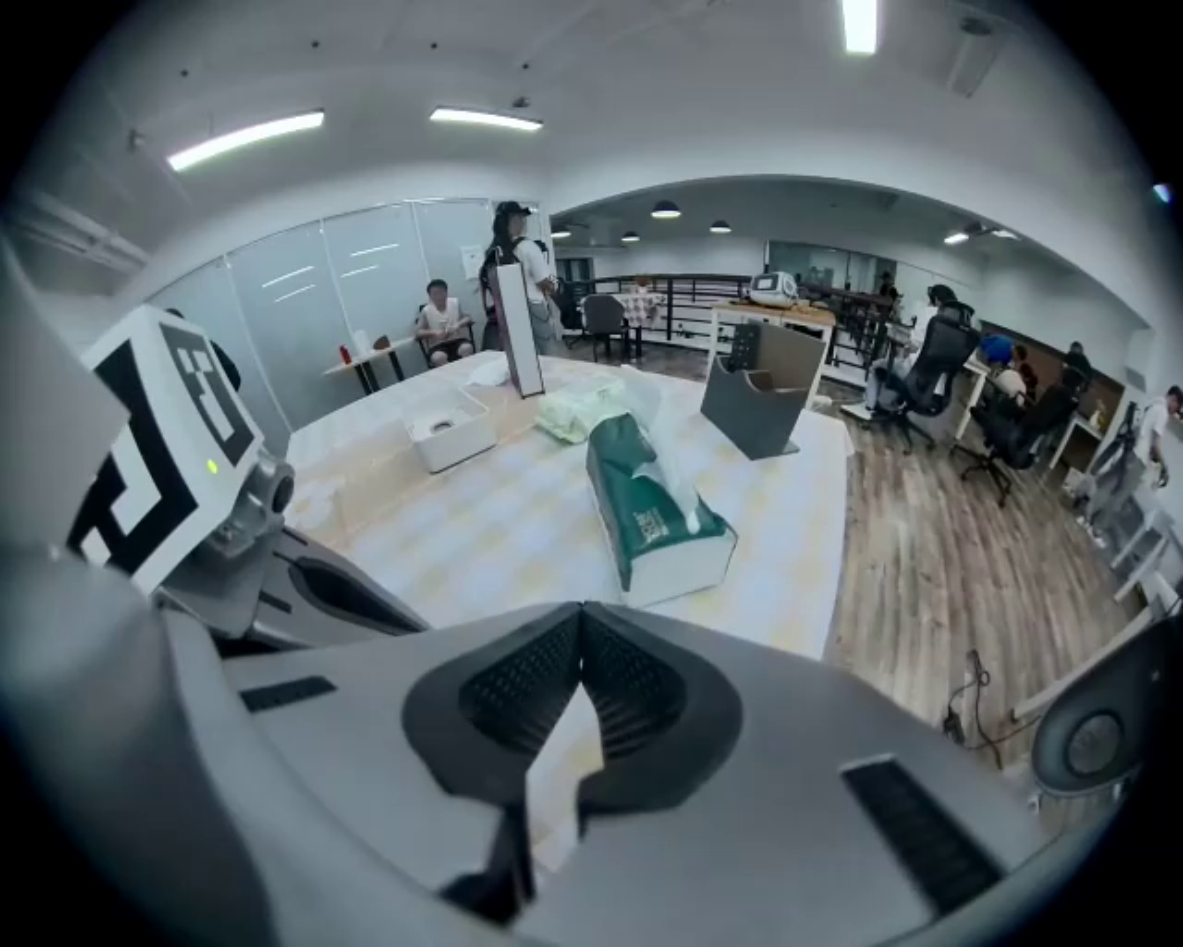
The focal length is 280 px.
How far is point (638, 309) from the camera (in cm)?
286.3
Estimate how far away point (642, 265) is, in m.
4.657
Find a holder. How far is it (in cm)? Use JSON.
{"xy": [455, 435], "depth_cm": 38.6}
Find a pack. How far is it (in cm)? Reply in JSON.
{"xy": [647, 511], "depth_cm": 18.4}
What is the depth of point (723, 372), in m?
0.394
